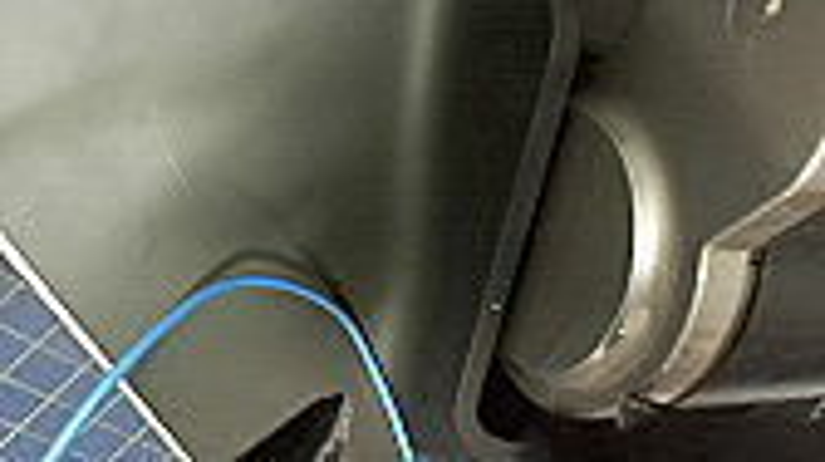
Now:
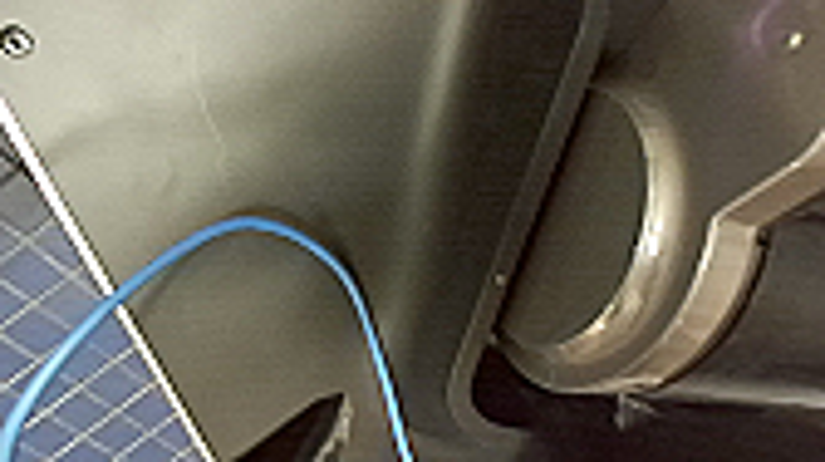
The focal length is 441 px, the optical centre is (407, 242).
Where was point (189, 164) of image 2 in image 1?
[165, 225]
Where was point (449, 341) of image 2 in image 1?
[451, 366]
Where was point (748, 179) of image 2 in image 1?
[738, 207]
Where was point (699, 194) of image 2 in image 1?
[688, 219]
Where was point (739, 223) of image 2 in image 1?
[730, 250]
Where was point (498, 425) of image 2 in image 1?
[504, 441]
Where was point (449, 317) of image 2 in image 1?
[448, 342]
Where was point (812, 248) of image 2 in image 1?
[807, 258]
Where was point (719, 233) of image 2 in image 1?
[711, 262]
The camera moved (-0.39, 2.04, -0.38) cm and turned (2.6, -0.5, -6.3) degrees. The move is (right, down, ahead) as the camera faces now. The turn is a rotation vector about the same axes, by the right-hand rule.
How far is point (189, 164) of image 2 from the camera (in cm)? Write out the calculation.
Match in image 1: (165, 225)
Lens distortion: small
Without the rotation = (165, 225) rotated by (-2.6, 0.5, 6.3) degrees = (173, 219)
Parallax in y = 219 - 164 = 55 px
Pixels from centre = 219 - 242 = -23 px
Depth = (focal length · move down - pixels from centre · move ahead) / parallax = (441 · 2.04 - (-23) · (-0.38)) / 55 = (899.64 - 8.74) / 55 = 890.9 / 55 = 16.2 cm
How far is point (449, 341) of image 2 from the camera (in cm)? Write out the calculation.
Match in image 1: (451, 366)
Lens distortion: small
Without the rotation = (451, 366) rotated by (-2.6, 0.5, 6.3) degrees = (440, 392)
Parallax in y = 392 - 341 = 51 px
Pixels from centre = 392 - 242 = 150 px
Depth = (focal length · move down - pixels from centre · move ahead) / parallax = (441 · 2.04 - 150 · (-0.38)) / 51 = (899.64 - (-57)) / 51 = 956.64 / 51 = 18.8 cm
